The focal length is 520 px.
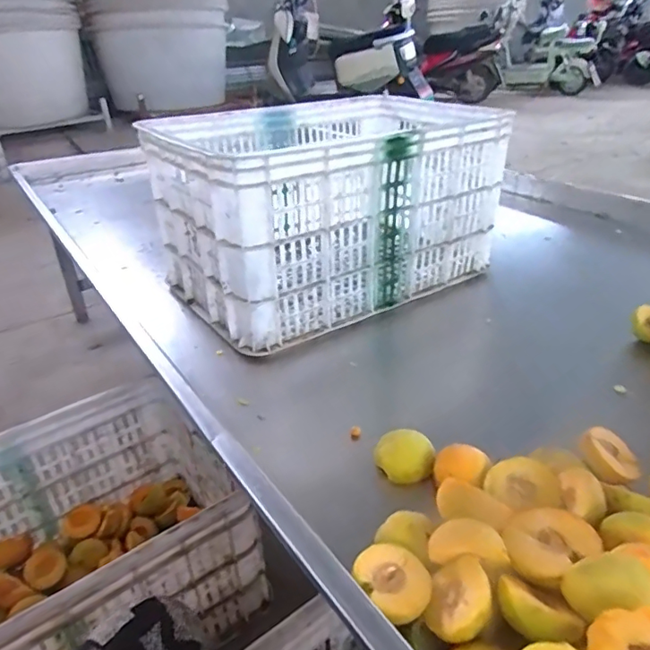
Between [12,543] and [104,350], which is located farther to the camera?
[104,350]

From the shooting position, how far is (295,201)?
0.646 metres

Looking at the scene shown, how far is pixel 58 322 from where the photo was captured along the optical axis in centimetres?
165.0

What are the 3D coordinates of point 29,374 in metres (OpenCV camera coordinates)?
(-0.812, 0.136, 1.425)

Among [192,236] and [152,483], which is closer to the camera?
[192,236]

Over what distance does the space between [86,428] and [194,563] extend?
329 mm

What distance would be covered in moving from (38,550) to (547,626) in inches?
32.62

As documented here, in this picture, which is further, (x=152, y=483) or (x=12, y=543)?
(x=152, y=483)

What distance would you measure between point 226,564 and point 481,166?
2.323ft

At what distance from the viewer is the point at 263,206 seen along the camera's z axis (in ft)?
2.032

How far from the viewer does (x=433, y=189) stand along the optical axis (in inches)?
30.95

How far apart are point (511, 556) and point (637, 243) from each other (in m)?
1.008

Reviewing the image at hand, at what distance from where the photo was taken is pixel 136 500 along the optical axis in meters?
0.945

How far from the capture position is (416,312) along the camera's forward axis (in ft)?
2.785

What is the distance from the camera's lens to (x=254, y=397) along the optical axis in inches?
28.44

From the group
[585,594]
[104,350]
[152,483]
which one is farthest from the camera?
[104,350]

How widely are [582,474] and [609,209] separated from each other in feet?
3.139

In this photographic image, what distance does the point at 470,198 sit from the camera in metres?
0.842

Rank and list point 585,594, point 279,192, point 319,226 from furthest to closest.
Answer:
point 319,226 → point 279,192 → point 585,594

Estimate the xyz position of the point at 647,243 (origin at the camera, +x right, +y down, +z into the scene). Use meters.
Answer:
(0.710, -0.180, 1.143)

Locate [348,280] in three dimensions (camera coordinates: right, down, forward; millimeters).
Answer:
(35, -65, 764)

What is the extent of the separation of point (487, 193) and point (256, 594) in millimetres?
732

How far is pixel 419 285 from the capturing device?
0.857 m
